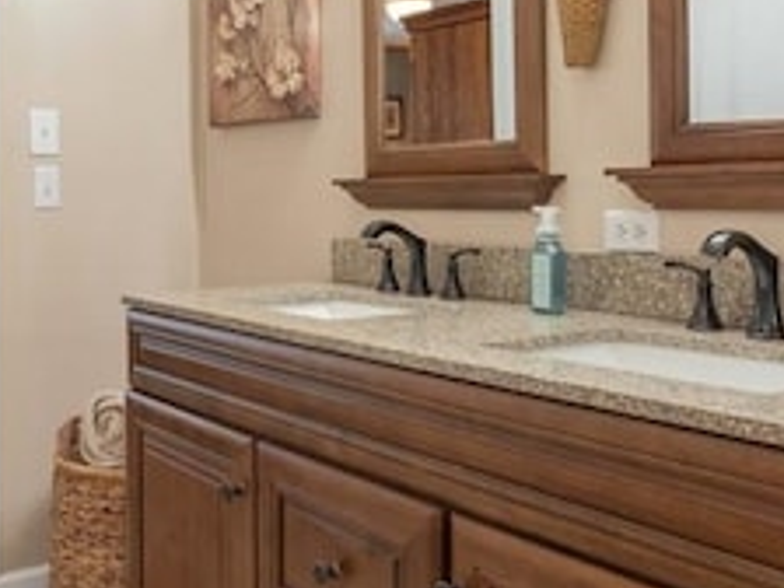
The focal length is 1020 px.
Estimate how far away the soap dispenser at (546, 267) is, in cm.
185.2
